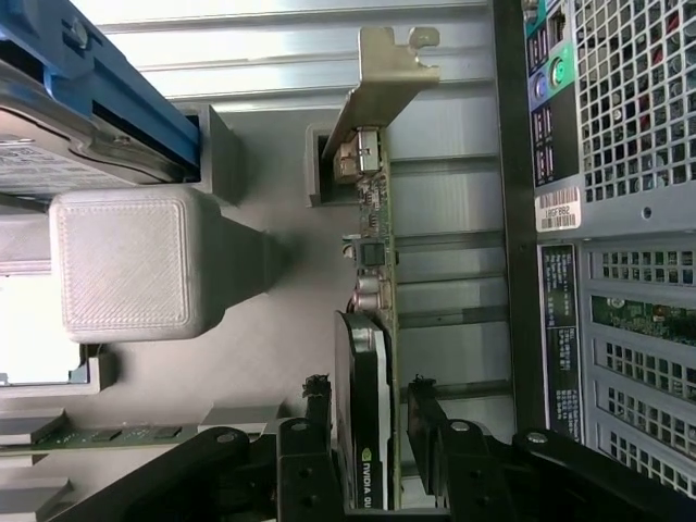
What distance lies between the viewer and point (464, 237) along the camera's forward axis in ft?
0.736

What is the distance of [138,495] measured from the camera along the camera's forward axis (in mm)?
76

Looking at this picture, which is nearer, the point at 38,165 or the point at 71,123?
the point at 71,123

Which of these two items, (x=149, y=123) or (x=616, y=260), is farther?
(x=616, y=260)

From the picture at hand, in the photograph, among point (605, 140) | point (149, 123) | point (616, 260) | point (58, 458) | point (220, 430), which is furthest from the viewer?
point (58, 458)

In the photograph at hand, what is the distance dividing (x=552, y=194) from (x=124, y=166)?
0.175m

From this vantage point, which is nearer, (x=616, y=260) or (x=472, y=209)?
(x=616, y=260)

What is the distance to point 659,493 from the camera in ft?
0.257

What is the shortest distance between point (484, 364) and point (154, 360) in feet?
0.561

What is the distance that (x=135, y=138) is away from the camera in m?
0.129

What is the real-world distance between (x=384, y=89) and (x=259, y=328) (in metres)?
0.148

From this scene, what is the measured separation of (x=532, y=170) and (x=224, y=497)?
191 millimetres

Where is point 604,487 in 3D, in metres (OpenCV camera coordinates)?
(0.049, 0.042, 0.081)

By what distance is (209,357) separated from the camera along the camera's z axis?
21.8 centimetres

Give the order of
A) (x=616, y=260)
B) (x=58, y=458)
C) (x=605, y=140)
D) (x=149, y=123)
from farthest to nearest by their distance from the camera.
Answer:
(x=58, y=458) > (x=616, y=260) > (x=605, y=140) > (x=149, y=123)

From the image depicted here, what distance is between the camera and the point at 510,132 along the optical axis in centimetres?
20.7

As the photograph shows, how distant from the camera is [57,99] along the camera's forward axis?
89mm

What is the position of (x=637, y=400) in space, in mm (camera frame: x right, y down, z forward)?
(118, 55, 172)

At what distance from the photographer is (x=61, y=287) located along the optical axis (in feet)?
0.252

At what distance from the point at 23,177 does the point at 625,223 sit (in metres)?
0.215

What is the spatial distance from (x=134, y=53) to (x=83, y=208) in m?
0.186

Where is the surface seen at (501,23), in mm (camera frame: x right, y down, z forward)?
(75, -117, 205)

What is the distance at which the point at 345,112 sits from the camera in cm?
11.8
